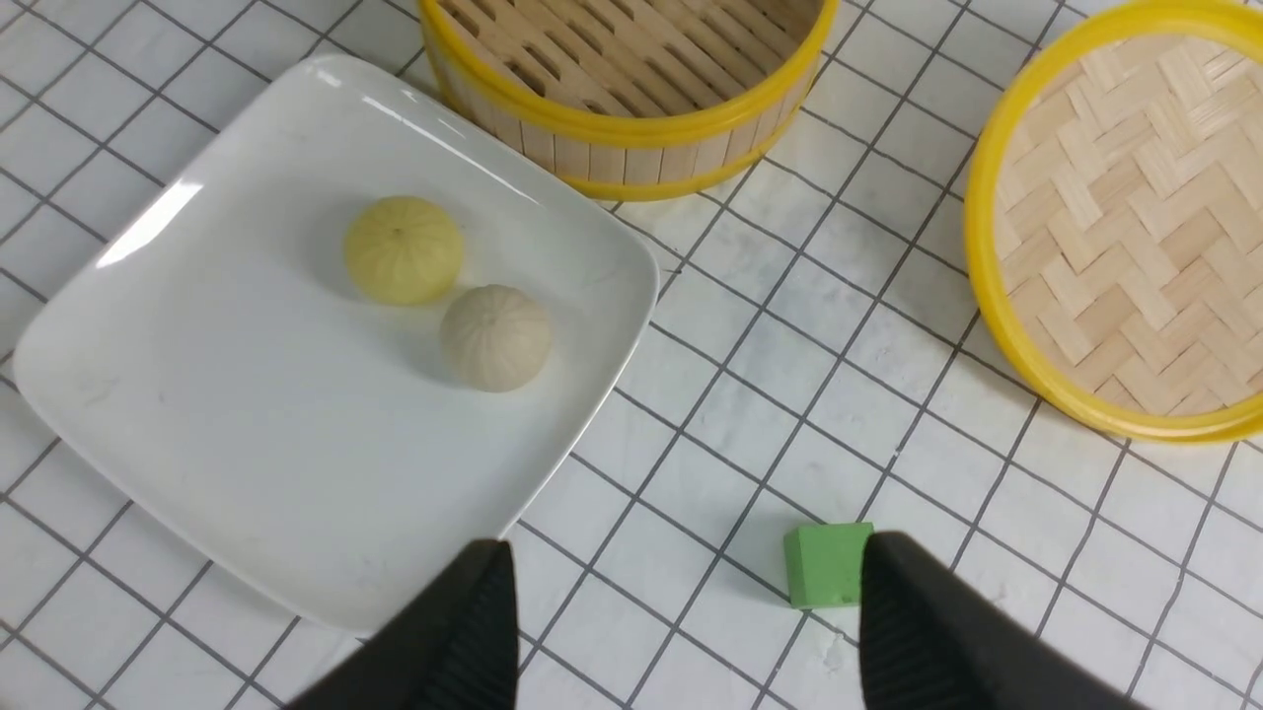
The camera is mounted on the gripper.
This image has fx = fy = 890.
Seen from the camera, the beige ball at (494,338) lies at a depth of 40.9 cm.
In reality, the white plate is 24.3 cm wide.
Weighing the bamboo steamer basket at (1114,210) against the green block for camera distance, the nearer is the green block.
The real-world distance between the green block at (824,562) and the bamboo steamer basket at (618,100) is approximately 26.2 cm.
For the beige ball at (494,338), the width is 5.1 cm.
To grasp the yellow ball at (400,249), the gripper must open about 5.5 cm.
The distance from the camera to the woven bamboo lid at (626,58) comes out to 48.5 cm.
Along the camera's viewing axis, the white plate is 43.7 cm out.
